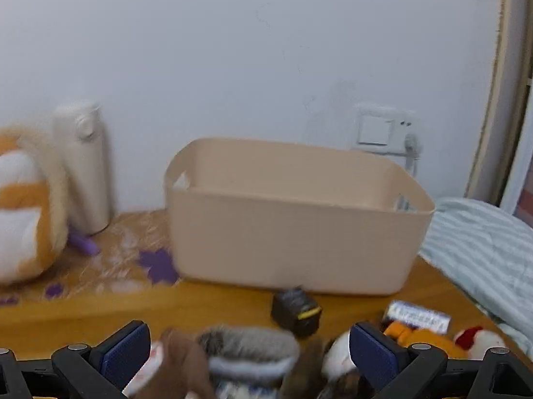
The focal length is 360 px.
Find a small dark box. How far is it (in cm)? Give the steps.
Position in the image: (295, 306)
Endpoints: (273, 296), (319, 326)
Apparent size = √((319 − 273)² + (326 − 296)²) = 55 px
Real size ≈ 5.2 cm
Distance from the camera = focal length × real size ÷ apparent size = 360 × 5.2 ÷ 55 = 34.0 cm
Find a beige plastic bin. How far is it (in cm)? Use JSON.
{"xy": [295, 223], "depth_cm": 33.7}
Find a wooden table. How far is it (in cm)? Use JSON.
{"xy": [10, 325], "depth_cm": 30.8}
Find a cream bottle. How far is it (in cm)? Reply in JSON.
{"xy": [83, 166], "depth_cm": 41.7}
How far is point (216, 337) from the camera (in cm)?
27.4
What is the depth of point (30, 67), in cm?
38.2
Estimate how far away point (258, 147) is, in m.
0.50
